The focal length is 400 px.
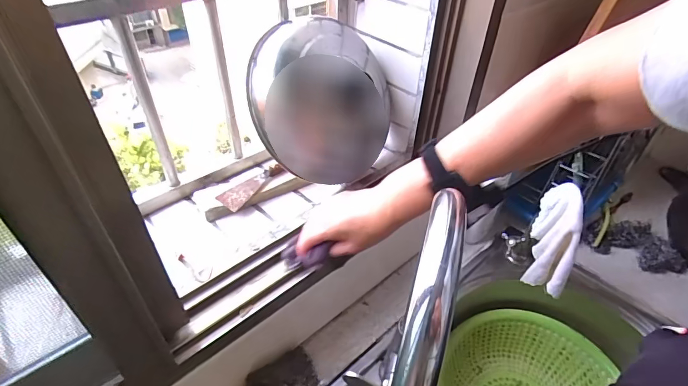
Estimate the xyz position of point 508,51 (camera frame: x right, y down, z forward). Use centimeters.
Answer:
(23.1, -19.9, 56.3)

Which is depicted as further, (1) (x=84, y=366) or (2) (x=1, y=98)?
(1) (x=84, y=366)

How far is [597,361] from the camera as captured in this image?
0.682m

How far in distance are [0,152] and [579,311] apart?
0.826 meters

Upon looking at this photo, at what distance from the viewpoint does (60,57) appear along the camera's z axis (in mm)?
246

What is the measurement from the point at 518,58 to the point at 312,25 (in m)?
0.307

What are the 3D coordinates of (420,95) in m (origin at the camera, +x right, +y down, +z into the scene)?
(0.124, -0.158, 0.647)

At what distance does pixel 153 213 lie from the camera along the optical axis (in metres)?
0.622

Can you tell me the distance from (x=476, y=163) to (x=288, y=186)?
1.085 feet

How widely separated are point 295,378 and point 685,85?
0.497 metres

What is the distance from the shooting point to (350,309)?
2.087 feet

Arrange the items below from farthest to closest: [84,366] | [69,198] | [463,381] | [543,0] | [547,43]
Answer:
[463,381], [547,43], [543,0], [84,366], [69,198]

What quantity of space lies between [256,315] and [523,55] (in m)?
0.524

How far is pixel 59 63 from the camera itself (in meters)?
0.246

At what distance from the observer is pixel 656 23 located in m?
0.273

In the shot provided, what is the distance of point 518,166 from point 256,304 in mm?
331

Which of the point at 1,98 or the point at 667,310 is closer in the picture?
the point at 1,98

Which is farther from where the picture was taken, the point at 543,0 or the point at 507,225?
the point at 507,225

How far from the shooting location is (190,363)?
422mm

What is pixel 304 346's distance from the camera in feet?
1.883

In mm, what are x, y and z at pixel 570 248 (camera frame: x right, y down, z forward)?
(304, 74, 535)

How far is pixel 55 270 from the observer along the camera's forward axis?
26.4cm

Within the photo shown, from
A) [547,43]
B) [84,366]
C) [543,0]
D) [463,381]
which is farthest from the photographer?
[463,381]
